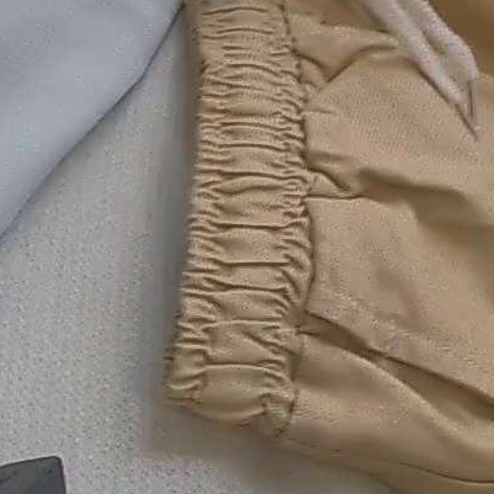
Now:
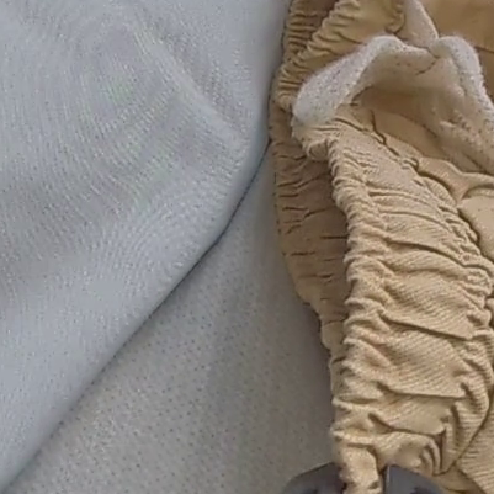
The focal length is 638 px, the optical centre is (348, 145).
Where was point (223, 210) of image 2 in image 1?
[142, 54]
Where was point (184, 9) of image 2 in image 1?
out of view
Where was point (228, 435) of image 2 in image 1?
[155, 229]
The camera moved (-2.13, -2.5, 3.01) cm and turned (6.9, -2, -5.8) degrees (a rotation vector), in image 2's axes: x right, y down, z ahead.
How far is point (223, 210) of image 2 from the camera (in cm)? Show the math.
In image 1: (142, 54)
Lens distortion: too large to triangulate
Depth by eye ≈ 14.7 cm
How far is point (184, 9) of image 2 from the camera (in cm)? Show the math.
In image 1: out of view, so can't triangulate
Depth by eye ≈ 15.0 cm
